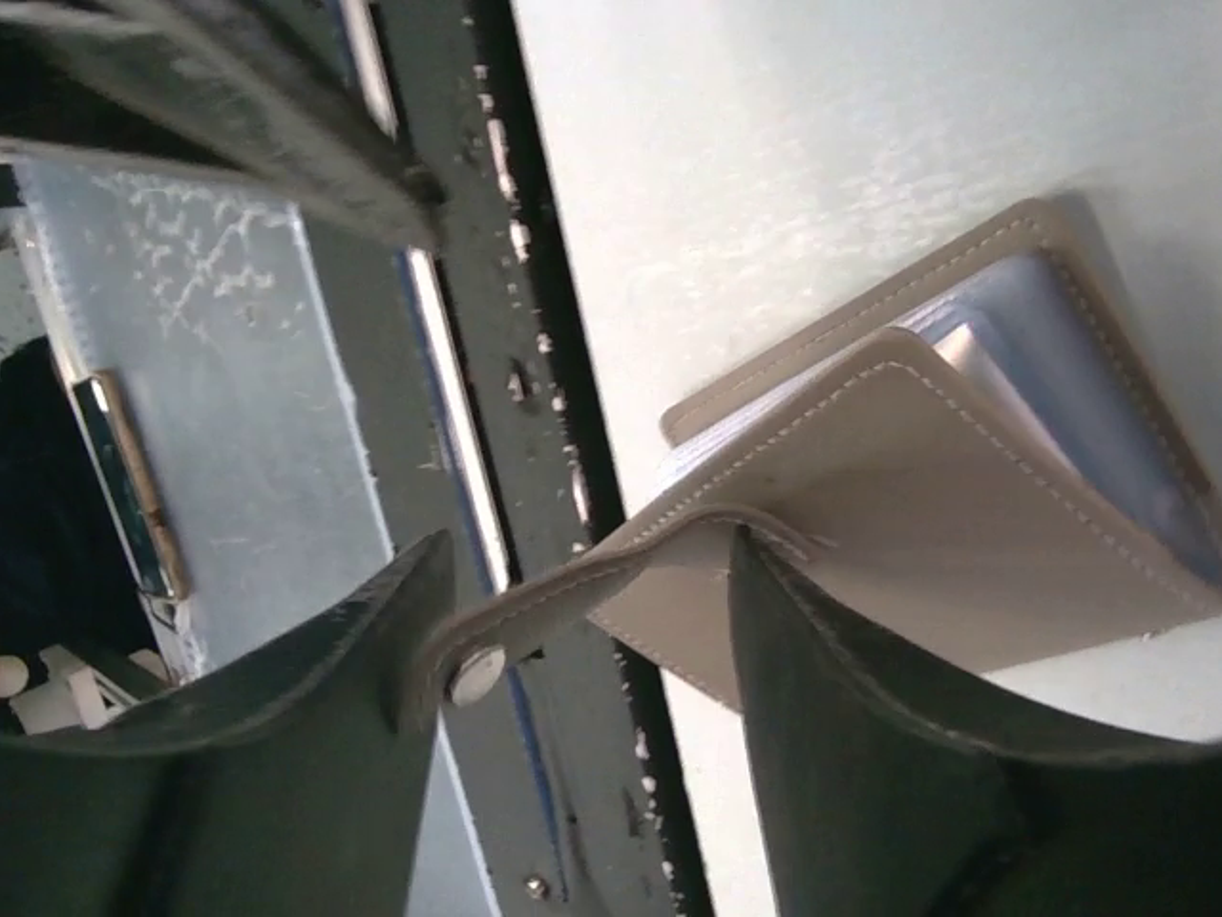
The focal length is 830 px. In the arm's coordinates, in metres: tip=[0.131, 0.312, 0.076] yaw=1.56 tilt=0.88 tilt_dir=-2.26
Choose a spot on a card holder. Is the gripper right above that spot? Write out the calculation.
Card holder: at (886, 476)
Where the gripper would land: (786, 452)
Error right in the picture: about 0.045 m
Error up in the picture: about 0.022 m (as if seen from straight overhead; perspective puts the point's pixel below the landing spot)
Picture right, in the arm's axes = (cos(yaw), sin(yaw)) = (cos(1.56), sin(1.56)) = (0.011, 1.000)
Picture up, in the arm's axes = (-sin(yaw), cos(yaw)) = (-1.000, 0.011)
Move = error right * picture right + error up * picture up = 0.045 * (0.011, 1.000) + 0.022 * (-1.000, 0.011) = (-0.022, 0.045) m
Target = tip + move = (0.131, 0.312) + (-0.022, 0.045) = (0.109, 0.357) m
Length of the move = sqrt((-0.022)^2 + 0.045^2) = 0.050 m
Lined up (within 0.02 m)? 0.050 >= 0.02, so no
